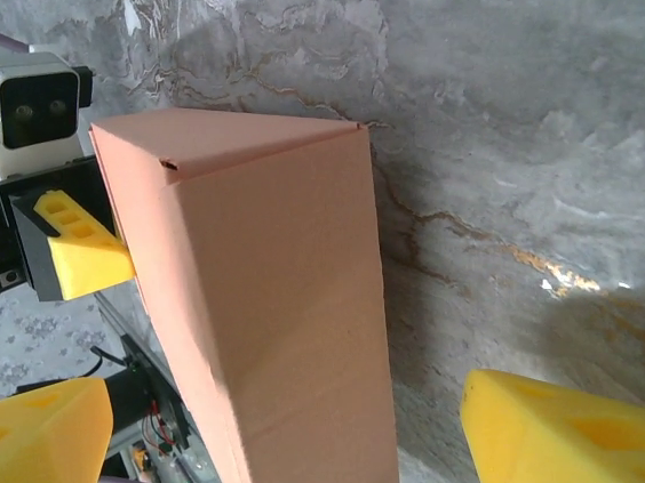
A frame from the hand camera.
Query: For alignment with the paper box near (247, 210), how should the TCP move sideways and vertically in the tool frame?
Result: 7 mm left / 38 mm up
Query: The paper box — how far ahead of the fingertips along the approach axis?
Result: 10 mm
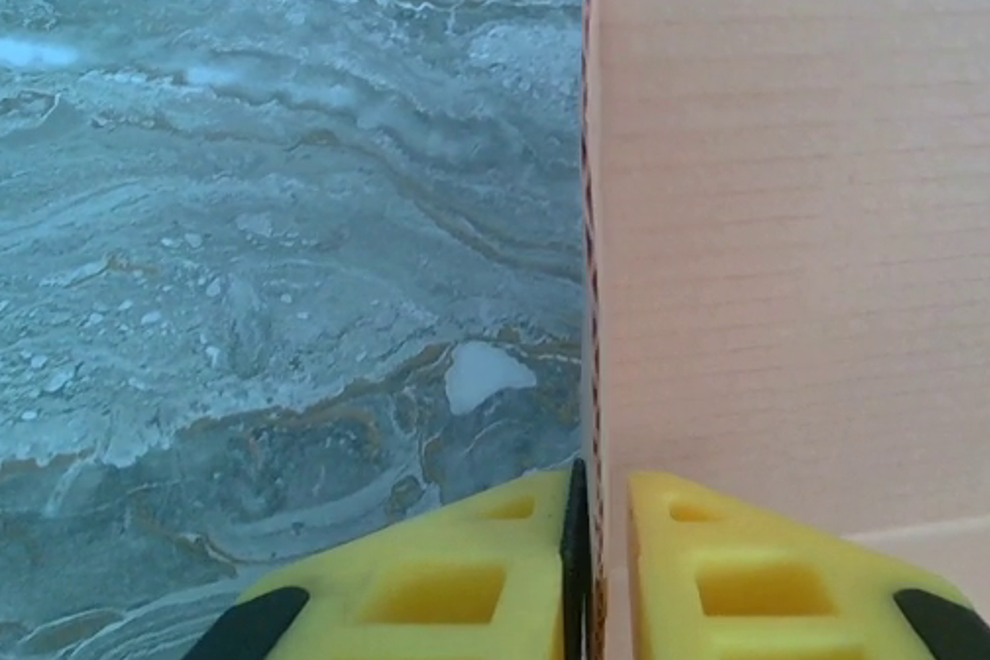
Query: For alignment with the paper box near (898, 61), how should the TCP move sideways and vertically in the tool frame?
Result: 35 mm right / 50 mm up
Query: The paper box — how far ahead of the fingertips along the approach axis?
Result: 22 mm
